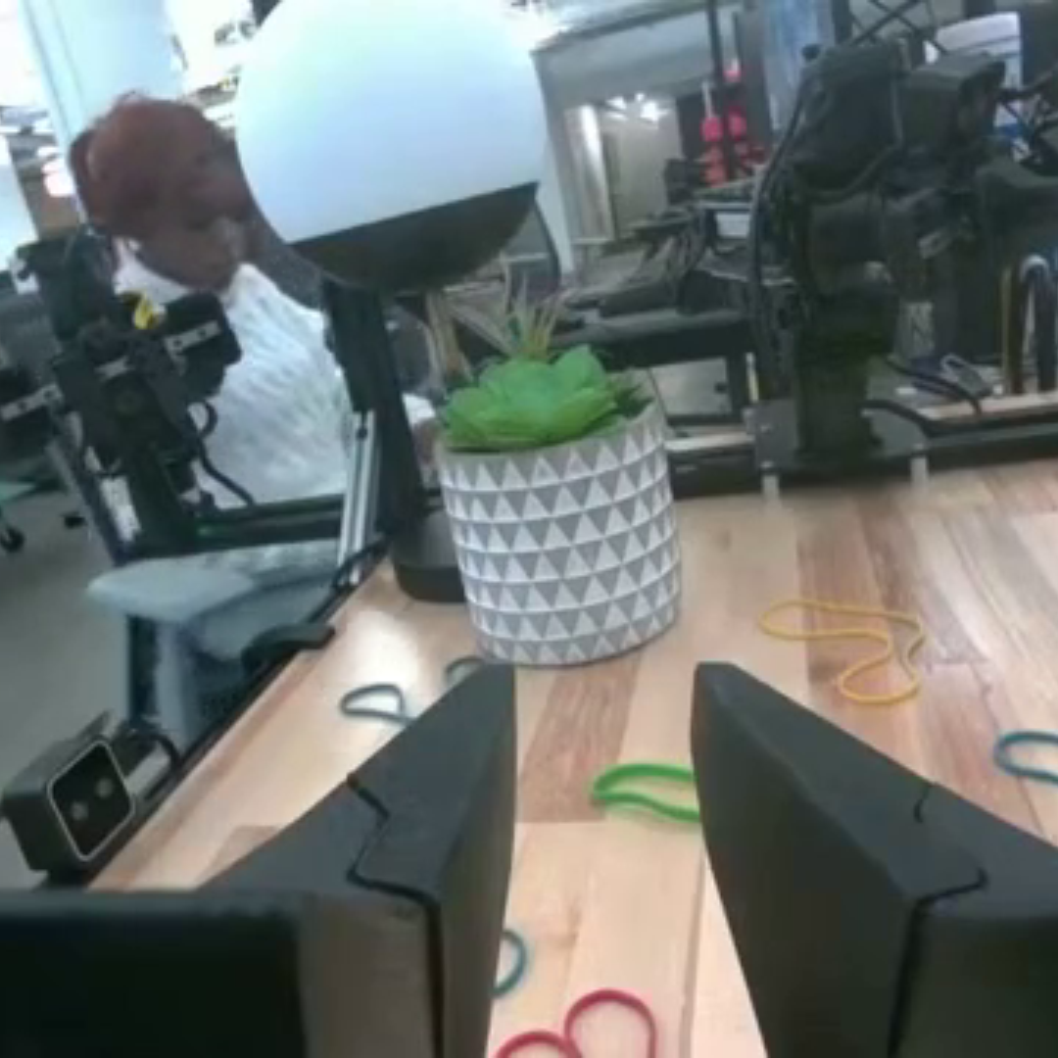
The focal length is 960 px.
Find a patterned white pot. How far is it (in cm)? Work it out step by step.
Position in the image: (559, 512)
Opposite edges: (551, 447), (593, 660)
Size in pixels = √((593 - 551)² + (660 - 447)²) = 217 px
Actual size ≈ 12.3 cm
Distance = focal length × actual size / size in pixels = 960 × 12.3 / 217 = 54.4 cm
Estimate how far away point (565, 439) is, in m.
0.506
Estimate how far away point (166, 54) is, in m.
3.479
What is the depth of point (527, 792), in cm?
43.4
